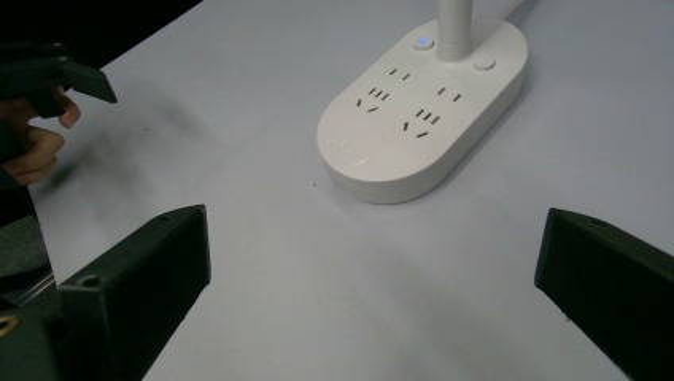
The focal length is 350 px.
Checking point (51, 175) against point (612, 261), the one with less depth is point (612, 261).
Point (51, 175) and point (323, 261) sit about 34 cm from each other.
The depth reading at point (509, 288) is 19 cm.
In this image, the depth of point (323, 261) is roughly 23 cm.
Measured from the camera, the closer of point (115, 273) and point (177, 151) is point (115, 273).
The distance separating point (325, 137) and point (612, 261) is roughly 20 cm.
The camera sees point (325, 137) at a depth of 25 cm.
